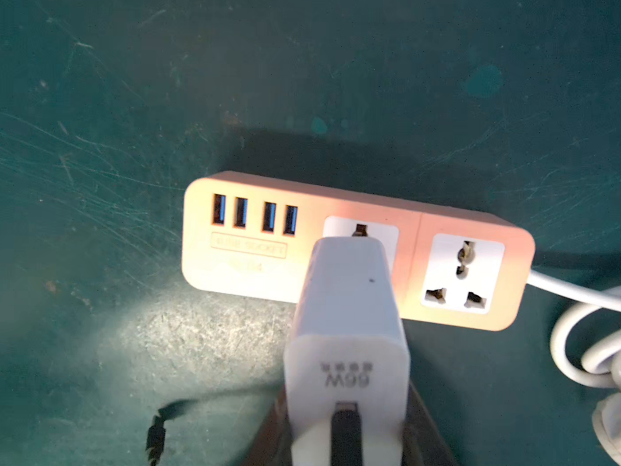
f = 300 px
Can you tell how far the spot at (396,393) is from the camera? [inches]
2.6
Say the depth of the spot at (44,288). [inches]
7.2
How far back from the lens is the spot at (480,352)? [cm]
17.4
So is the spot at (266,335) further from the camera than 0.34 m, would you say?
no
